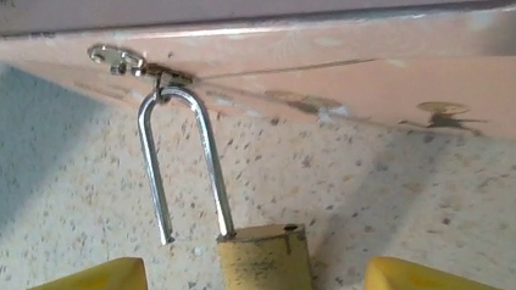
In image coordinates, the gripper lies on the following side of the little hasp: right.
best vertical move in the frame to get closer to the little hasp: up
